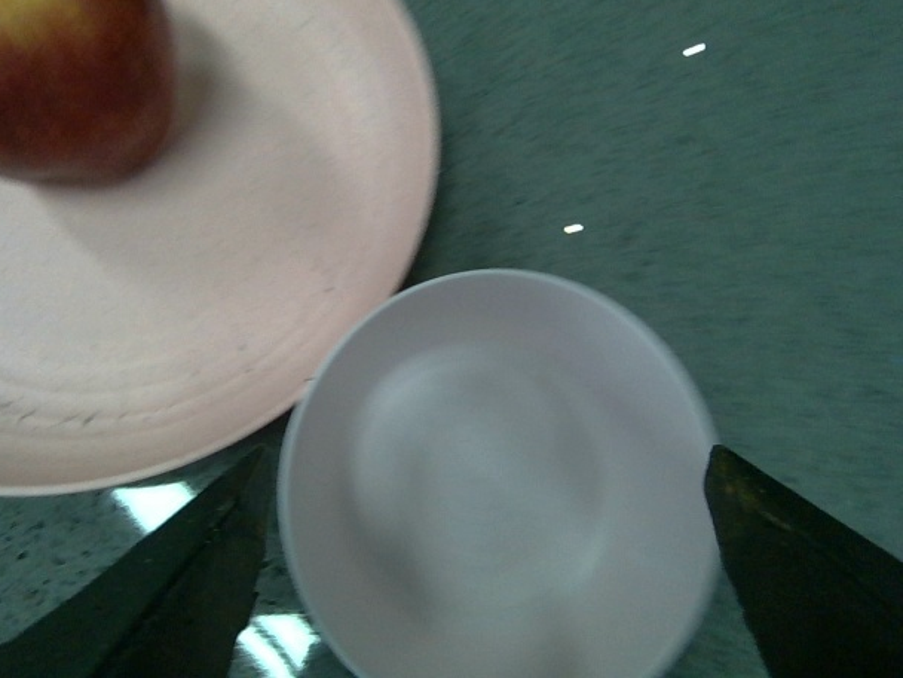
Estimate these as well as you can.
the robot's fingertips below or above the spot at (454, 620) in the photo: above
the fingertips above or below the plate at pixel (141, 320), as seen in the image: below
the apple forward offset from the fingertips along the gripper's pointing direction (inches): 3.7
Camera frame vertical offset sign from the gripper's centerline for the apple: up
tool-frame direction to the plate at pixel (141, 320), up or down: down
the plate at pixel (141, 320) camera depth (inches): 8.0
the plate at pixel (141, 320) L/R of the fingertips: left
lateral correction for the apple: left
